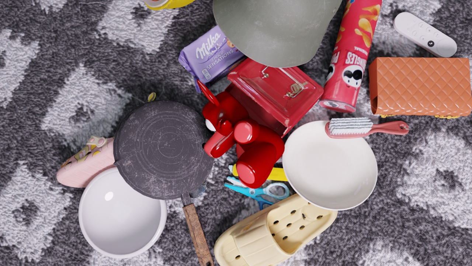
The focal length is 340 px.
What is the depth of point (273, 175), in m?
0.68
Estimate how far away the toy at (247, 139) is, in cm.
62.7
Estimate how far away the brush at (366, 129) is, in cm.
66.1
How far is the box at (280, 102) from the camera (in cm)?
67.7
